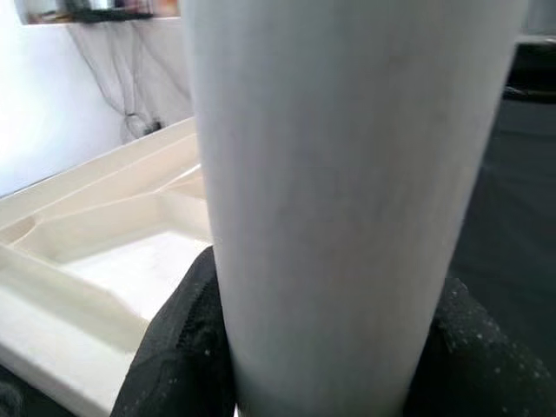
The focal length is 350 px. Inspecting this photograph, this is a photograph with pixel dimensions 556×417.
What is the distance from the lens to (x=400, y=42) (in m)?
0.041

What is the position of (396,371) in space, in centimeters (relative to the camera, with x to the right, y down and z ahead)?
(1.9, 2.7, 5.7)

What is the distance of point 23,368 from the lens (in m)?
0.181

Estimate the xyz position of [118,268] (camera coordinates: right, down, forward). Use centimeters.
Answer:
(-11.0, 4.4, 24.2)

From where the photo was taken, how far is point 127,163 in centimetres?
33.5

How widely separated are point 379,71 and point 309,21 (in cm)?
1.0

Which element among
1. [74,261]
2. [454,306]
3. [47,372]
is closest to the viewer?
[454,306]

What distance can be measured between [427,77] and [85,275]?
0.821ft

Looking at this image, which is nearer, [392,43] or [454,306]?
[392,43]

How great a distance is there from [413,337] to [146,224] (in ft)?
0.832

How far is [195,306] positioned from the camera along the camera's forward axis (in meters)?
0.064

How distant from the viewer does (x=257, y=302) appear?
5.4 cm

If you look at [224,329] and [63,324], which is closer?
[224,329]

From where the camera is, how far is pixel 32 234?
0.816 feet

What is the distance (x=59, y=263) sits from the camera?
9.47 inches

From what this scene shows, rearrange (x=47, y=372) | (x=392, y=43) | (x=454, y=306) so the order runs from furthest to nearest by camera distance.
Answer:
(x=47, y=372)
(x=454, y=306)
(x=392, y=43)

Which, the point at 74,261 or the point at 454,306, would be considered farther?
the point at 74,261

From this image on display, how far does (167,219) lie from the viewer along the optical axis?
283 mm

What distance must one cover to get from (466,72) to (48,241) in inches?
11.11

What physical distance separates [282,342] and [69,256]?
24.3 cm

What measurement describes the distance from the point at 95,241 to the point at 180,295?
0.223 m

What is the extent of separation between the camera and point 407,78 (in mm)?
43

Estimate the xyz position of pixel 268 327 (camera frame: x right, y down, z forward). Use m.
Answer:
(-0.002, 0.019, 0.054)
